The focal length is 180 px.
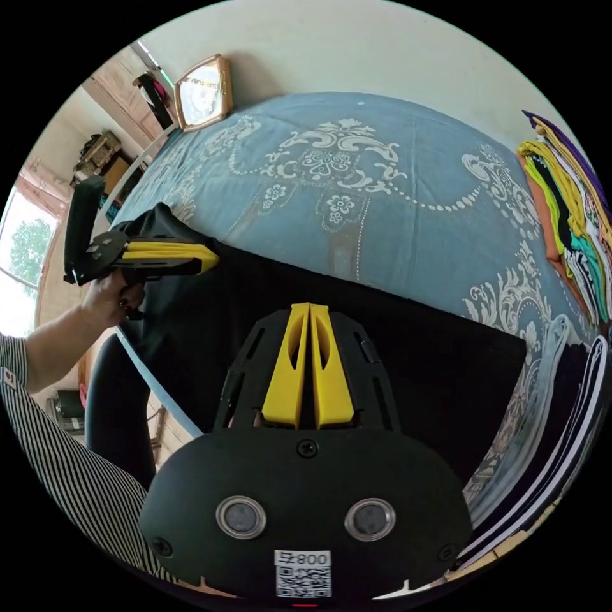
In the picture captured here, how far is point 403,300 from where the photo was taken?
0.217 meters

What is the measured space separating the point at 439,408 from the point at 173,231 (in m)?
0.614

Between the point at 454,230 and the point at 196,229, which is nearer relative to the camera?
the point at 454,230

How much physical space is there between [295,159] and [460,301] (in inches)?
17.53

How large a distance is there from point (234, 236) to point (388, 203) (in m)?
0.291

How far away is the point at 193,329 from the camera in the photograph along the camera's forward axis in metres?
0.278

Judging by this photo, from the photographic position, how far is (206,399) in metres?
0.244

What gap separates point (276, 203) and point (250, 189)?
0.316 ft

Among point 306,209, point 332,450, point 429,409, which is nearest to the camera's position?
point 332,450

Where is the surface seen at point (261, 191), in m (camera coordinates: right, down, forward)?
(-0.104, -0.257, 0.326)

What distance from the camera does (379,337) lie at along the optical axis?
21.5cm

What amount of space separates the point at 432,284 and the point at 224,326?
32.3cm

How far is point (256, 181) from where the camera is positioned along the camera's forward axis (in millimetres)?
339

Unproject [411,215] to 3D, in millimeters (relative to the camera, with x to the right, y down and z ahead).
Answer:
(174, -165, 250)

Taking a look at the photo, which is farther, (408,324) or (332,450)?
(408,324)

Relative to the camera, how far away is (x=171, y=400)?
0.261m

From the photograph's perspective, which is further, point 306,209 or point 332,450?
point 306,209

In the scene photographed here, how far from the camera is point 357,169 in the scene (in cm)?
29.3

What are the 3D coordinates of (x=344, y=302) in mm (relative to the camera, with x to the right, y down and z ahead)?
(46, -12, 232)

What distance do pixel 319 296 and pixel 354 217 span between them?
151 millimetres

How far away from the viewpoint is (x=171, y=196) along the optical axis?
0.430m

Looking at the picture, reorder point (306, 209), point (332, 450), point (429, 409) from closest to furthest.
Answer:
point (332, 450) < point (429, 409) < point (306, 209)

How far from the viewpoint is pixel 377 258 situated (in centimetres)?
24.6
